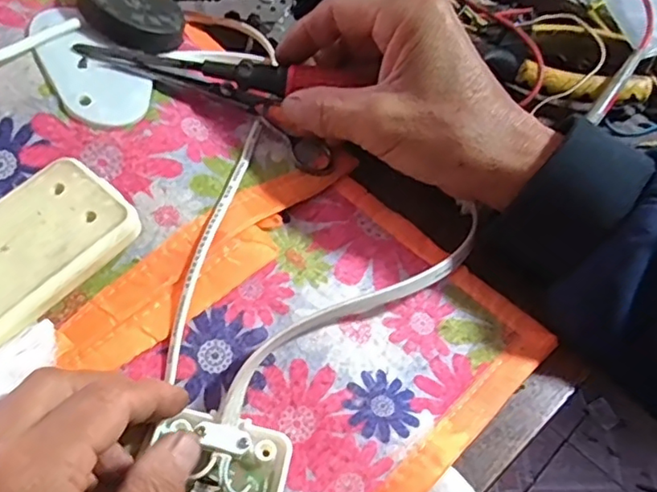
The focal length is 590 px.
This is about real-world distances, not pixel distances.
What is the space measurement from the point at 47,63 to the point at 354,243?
18.8cm

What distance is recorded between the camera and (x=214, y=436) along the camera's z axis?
240 millimetres

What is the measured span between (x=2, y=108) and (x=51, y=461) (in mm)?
210

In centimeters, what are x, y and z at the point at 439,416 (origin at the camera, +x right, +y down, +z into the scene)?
(5.1, 8.0, 26.6)

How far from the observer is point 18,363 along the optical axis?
23.6cm

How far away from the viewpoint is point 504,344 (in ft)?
0.994

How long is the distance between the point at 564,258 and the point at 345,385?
124 mm

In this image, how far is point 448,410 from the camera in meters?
0.270

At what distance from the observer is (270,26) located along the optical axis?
0.398 m

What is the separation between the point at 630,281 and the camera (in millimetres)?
273

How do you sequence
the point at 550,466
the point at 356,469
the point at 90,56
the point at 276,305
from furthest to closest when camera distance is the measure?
the point at 550,466
the point at 90,56
the point at 276,305
the point at 356,469

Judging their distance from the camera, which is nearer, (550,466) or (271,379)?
(271,379)

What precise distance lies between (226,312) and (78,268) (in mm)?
70

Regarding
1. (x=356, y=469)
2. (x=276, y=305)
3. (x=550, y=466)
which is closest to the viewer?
(x=356, y=469)

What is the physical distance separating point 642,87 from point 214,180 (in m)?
0.276

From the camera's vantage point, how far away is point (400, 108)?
0.291 metres

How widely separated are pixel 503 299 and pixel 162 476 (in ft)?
0.662

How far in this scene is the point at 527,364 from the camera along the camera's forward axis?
298mm

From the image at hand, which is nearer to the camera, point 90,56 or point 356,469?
point 356,469

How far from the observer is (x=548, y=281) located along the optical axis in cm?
30.3

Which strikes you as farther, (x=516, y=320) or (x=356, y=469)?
(x=516, y=320)

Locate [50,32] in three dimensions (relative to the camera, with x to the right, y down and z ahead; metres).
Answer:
(-0.150, -0.112, 0.329)

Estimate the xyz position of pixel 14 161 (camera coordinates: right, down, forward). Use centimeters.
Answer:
(-15.8, -4.1, 29.8)
